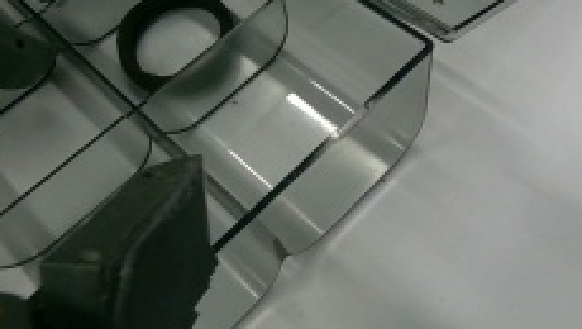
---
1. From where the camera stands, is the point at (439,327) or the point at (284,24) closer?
point at (439,327)
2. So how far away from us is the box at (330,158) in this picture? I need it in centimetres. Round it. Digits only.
13
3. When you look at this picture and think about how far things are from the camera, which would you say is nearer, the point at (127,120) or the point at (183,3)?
point at (127,120)
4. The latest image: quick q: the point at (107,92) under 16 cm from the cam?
No.
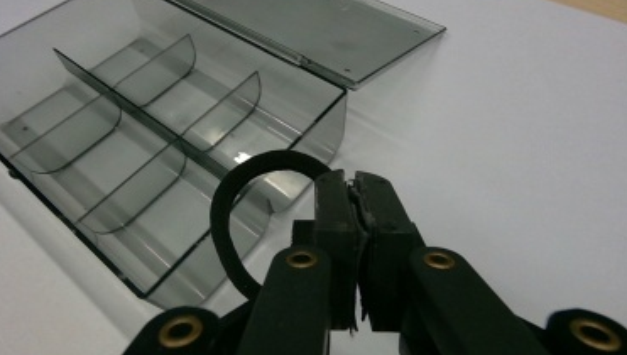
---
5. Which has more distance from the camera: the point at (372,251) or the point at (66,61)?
point at (66,61)
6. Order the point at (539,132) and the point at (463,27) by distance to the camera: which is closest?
point at (539,132)
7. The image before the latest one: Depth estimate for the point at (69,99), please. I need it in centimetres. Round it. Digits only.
21
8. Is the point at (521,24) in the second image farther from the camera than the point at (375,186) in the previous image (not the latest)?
Yes.
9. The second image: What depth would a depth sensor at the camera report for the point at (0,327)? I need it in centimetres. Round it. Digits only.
17
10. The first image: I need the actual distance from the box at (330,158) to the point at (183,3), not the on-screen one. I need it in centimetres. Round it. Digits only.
11
